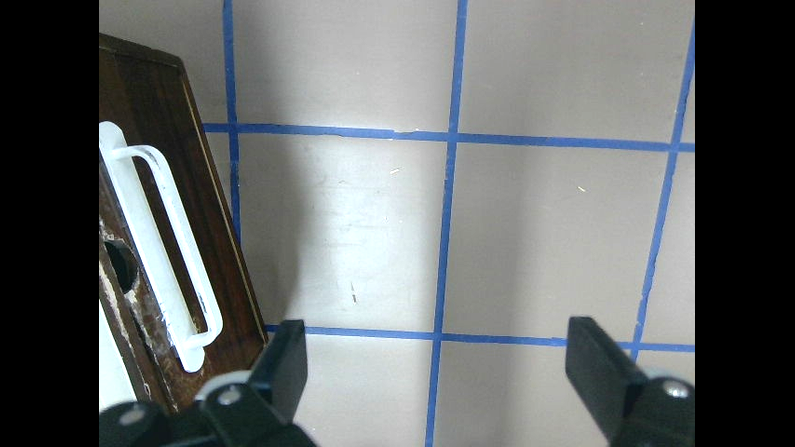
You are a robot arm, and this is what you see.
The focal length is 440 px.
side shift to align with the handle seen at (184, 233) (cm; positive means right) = -18.1
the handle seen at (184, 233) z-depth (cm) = 32.9
